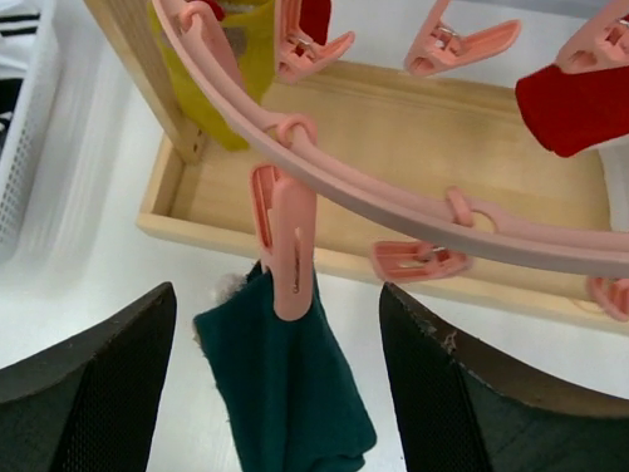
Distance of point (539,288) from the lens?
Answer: 53.4 centimetres
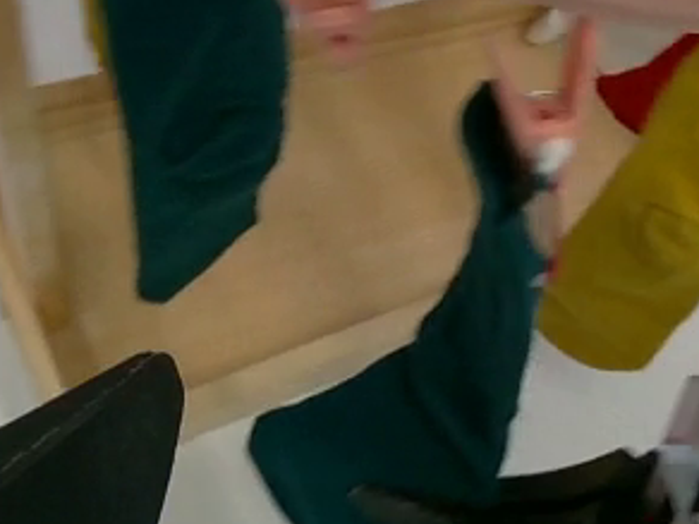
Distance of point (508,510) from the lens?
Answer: 35.9 centimetres
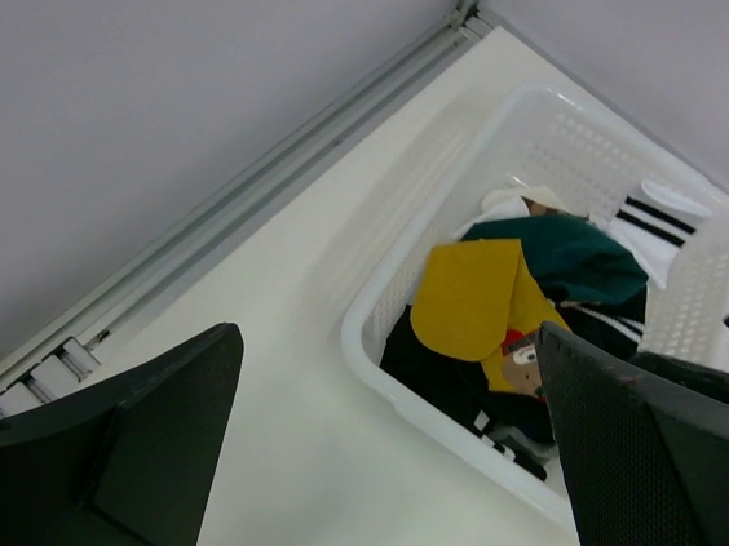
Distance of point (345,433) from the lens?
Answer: 41.6 centimetres
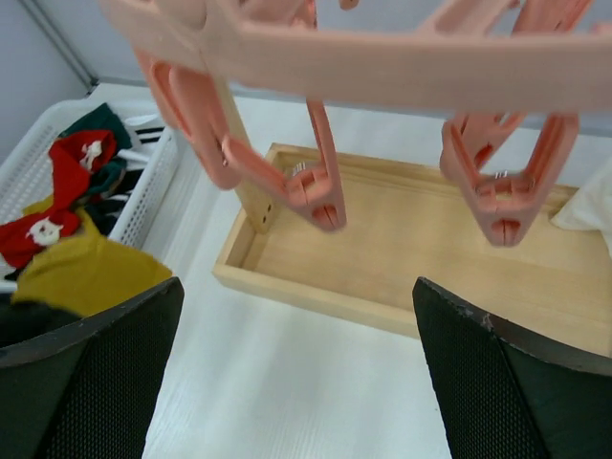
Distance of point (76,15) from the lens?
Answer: 74.9 centimetres
